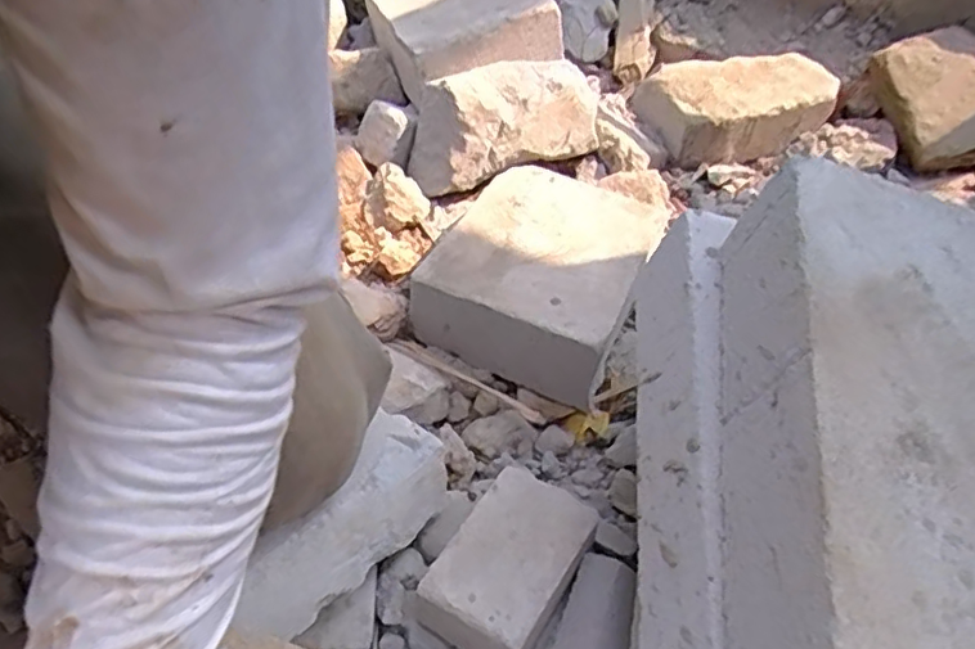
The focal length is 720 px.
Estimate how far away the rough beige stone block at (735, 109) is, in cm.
82.7
